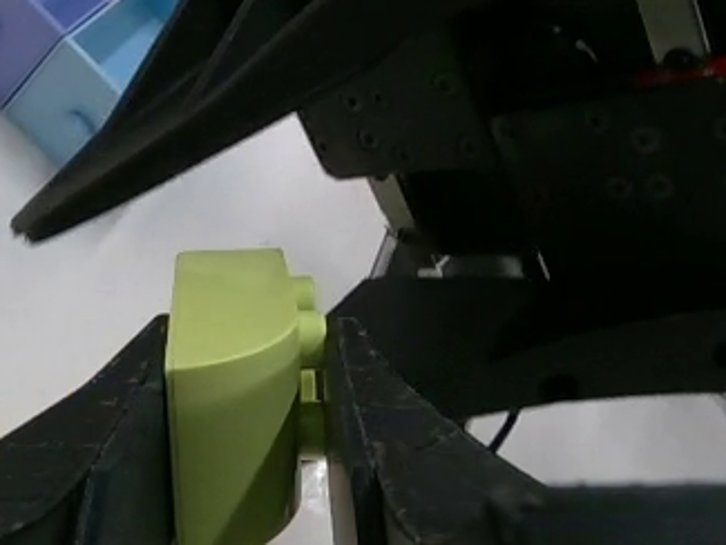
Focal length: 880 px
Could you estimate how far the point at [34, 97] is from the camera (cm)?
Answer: 46.7cm.
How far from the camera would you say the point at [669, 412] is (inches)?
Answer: 37.0in.
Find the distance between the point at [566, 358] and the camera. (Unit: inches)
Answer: 7.0in.
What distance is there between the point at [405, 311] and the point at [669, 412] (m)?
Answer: 0.813m.
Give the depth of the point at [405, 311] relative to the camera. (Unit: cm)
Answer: 19.8cm.
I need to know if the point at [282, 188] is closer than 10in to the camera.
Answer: Nope.
